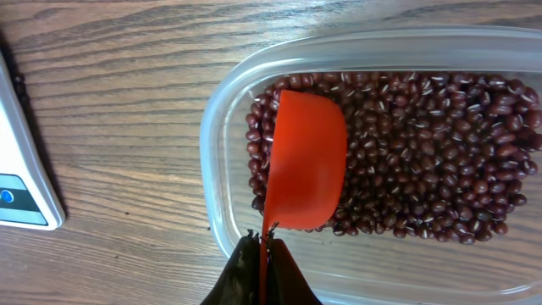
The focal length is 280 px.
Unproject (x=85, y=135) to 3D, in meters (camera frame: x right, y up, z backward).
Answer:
(-0.147, 0.013, -0.218)

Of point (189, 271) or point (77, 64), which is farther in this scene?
point (189, 271)

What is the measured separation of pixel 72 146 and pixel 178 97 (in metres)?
0.111

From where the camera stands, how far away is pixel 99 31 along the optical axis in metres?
0.185

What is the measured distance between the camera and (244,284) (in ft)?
0.205

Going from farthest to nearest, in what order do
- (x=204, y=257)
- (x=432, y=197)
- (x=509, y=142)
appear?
(x=204, y=257), (x=432, y=197), (x=509, y=142)

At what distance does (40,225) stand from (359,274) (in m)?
0.280

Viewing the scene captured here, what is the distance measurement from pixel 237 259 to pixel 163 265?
215 mm

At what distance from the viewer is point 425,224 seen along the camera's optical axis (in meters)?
0.149

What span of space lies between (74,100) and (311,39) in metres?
0.182

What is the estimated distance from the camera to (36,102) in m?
0.217

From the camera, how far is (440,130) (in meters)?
0.142

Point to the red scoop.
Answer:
(306, 161)

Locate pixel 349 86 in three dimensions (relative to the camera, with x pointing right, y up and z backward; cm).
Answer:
(4.1, 3.3, -13.9)

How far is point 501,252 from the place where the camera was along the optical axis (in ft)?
0.596

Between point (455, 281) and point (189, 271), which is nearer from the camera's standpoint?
point (455, 281)

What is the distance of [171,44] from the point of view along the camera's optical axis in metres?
0.178

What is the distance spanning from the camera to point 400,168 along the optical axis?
151 mm
